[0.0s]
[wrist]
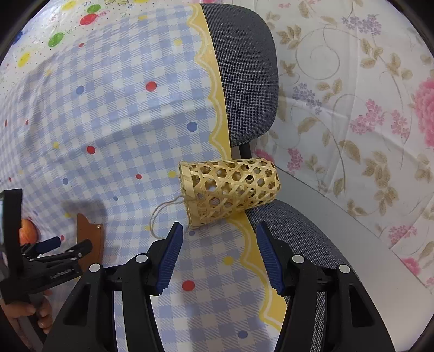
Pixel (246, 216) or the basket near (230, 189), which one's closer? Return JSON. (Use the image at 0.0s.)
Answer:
{"result": "basket near (230, 189)"}
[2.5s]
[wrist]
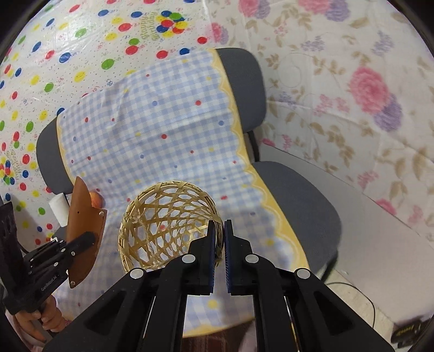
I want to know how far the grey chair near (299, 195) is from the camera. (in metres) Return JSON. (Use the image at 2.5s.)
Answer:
{"result_m": 0.317}
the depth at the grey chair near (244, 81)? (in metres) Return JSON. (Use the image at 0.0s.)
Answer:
{"result_m": 0.205}
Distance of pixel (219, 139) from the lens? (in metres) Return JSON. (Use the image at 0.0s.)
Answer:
{"result_m": 0.242}
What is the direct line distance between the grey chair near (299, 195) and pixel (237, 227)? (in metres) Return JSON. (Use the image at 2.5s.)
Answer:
{"result_m": 0.143}
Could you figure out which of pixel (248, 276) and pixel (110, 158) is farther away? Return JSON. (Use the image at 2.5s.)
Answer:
{"result": "pixel (110, 158)"}
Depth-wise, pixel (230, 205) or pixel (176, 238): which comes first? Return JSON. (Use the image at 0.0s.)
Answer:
{"result": "pixel (176, 238)"}
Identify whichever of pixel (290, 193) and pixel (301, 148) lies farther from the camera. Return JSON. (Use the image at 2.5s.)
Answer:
{"result": "pixel (301, 148)"}
